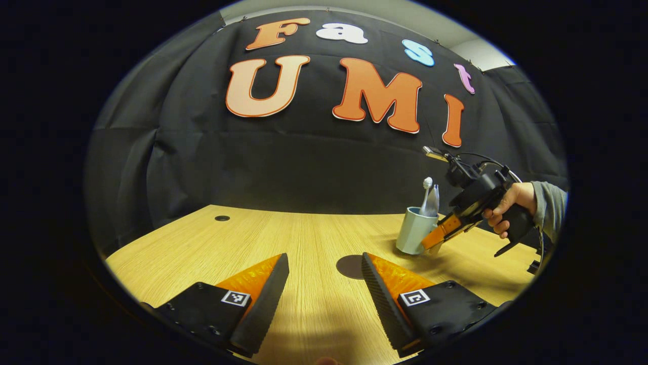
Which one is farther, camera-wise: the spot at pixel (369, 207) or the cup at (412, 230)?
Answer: The spot at pixel (369, 207) is deeper.
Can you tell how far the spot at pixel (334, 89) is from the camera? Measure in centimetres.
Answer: The depth is 48.4 cm.
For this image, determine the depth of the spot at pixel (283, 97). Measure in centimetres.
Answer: About 47.2 cm from the camera.
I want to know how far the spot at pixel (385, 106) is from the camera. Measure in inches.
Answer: The depth is 20.6 in.
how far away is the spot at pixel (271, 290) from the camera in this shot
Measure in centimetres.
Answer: I'd say 8.7 cm.
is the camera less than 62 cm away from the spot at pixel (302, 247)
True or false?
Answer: True.
